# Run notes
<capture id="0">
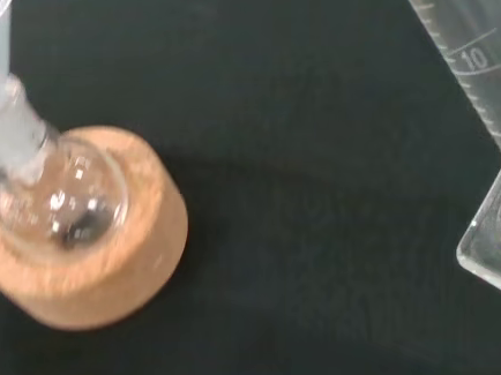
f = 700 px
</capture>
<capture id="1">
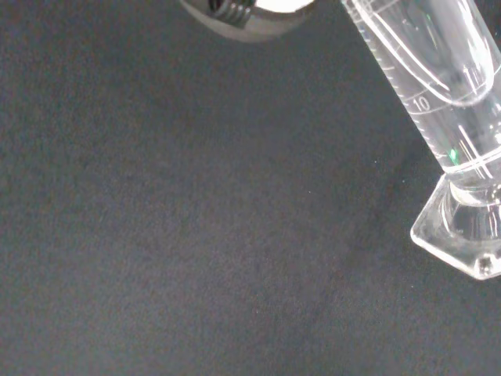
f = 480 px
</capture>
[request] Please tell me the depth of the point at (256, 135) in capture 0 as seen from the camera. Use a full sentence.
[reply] The picture puts the point at (256, 135) in capture 0 at a depth of 12.2 inches.
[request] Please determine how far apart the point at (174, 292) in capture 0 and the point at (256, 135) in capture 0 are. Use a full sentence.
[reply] From the point at (174, 292) in capture 0 to the point at (256, 135) in capture 0 it is 3.1 inches.
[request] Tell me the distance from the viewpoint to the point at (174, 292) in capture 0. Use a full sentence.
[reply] The camera is separated from the point at (174, 292) in capture 0 by 10.8 inches.
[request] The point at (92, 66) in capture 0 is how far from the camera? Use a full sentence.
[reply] Seen from the camera, the point at (92, 66) in capture 0 lies at a depth of 14.3 inches.
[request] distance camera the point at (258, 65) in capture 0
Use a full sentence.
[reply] Relative to the camera, the point at (258, 65) in capture 0 sits at a depth of 13.1 inches.
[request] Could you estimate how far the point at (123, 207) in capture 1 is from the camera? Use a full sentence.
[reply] The point at (123, 207) in capture 1 sits 11.0 inches from the camera.
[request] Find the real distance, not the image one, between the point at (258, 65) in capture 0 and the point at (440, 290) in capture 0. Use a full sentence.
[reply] The distance separating the point at (258, 65) in capture 0 and the point at (440, 290) in capture 0 is roughly 5.5 inches.
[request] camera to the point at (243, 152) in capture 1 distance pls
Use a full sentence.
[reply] The camera sees the point at (243, 152) in capture 1 at a depth of 10.6 inches.
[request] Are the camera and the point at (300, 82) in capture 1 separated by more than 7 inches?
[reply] Yes
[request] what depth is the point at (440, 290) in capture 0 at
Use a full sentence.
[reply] The scene depth at the point at (440, 290) in capture 0 is 9.8 inches.
